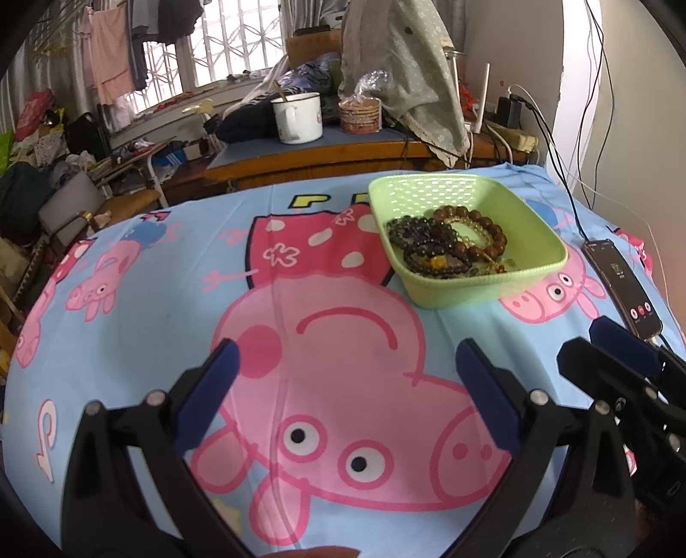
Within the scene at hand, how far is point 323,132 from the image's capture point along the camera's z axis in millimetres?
474

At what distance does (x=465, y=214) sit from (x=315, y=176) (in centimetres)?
27.7

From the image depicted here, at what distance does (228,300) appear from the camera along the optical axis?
234 mm

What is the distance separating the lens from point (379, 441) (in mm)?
143

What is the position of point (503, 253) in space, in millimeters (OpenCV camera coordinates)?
(166, -18, 247)

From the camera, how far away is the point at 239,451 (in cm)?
13.7

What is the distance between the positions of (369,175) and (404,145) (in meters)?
0.093

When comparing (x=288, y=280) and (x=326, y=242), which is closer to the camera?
(x=288, y=280)

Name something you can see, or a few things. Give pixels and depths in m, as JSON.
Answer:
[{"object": "cartoon-pig sheet", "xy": [172, 275], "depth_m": 0.263}]

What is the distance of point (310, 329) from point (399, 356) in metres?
0.074

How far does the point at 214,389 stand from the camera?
0.088 meters

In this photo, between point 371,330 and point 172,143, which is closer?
point 371,330

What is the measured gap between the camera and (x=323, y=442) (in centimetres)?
14.4

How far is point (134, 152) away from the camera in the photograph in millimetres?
1098

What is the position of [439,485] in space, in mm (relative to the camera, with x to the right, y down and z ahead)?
(57, 133, 116)

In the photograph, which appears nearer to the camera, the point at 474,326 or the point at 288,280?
the point at 474,326

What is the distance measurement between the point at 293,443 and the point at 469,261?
20.9 centimetres

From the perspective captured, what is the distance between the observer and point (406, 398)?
0.162 metres
